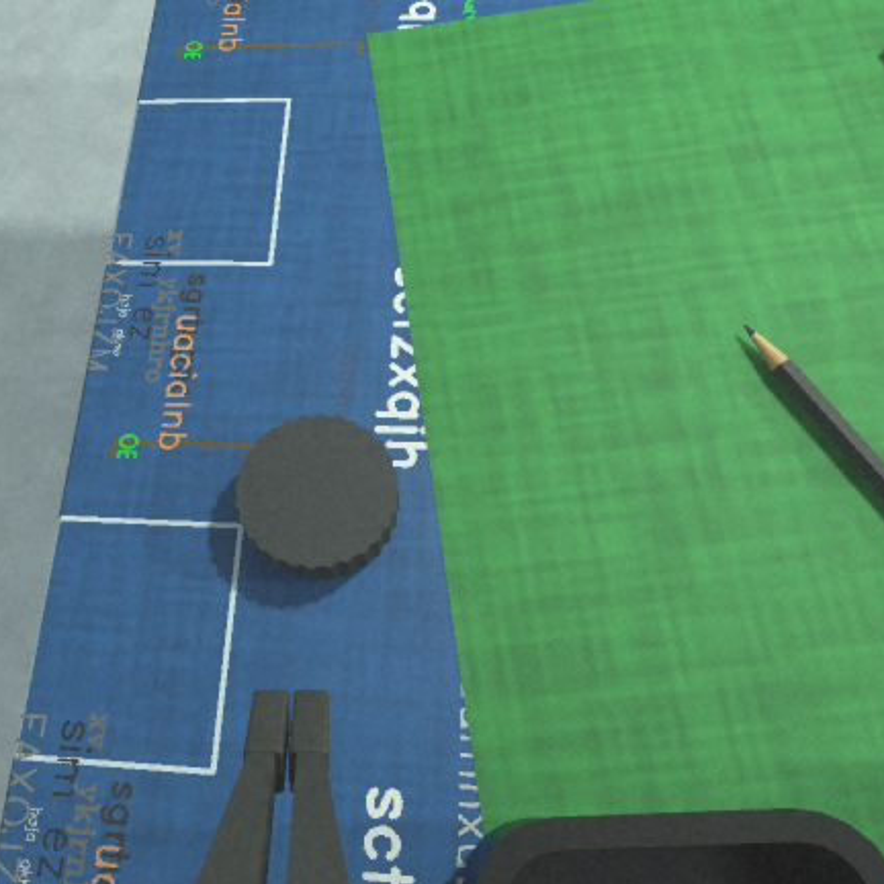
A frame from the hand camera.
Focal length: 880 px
### Q: how far are the fingertips from the cap @ (318,498)?
A. 28.2 cm
B. 124.5 cm
C. 13.4 cm
D. 59.2 cm
C. 13.4 cm

### Q: how far are the fingertips from the surface at (279,506)?
A. 13.4 cm
B. 8.1 cm
C. 4.9 cm
A. 13.4 cm

### Q: how far are the fingertips from the pencil @ (854,447)?
A. 39.6 cm
B. 23.4 cm
B. 23.4 cm

